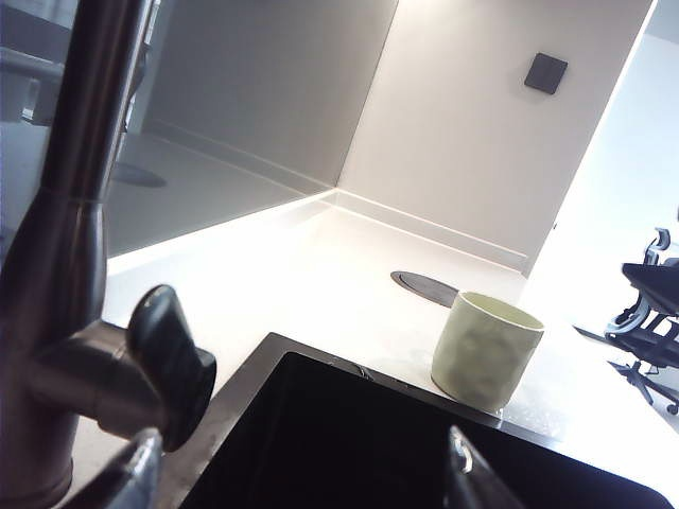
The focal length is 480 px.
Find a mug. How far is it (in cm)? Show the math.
Position in the image: (485, 348)
Endpoints: (441, 334), (523, 370)
Size in pixels = sqrt((523 - 441)^2 + (370 - 334)^2) = 90 px
Physical size ≈ 8.5 cm
Depth = focal length * physical size / size in pixels = 480 * 8.5 / 90 = 45.3 cm
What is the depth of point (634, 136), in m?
3.26
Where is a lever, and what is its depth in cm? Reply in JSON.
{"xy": [171, 366], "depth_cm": 15.6}
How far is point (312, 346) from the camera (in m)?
0.47
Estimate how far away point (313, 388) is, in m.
0.44
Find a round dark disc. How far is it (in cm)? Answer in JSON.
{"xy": [423, 287], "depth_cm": 83.5}
